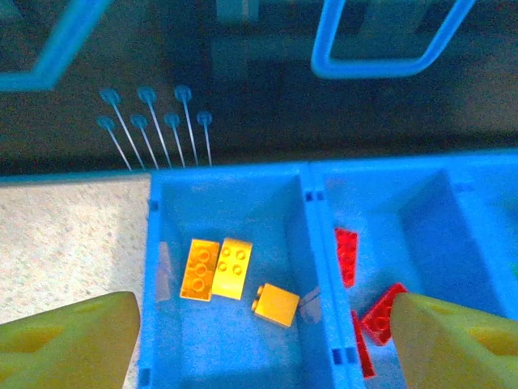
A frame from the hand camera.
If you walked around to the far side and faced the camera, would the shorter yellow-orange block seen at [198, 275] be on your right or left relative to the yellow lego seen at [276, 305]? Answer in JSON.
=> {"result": "right"}
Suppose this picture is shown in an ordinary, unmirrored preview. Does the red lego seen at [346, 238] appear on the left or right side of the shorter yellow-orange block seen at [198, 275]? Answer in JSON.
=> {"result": "right"}
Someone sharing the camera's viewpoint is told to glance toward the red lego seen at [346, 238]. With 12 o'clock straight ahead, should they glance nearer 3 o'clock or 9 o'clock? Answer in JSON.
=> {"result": "3 o'clock"}
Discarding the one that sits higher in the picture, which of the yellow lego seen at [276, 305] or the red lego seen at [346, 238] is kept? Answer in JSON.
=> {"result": "the yellow lego"}
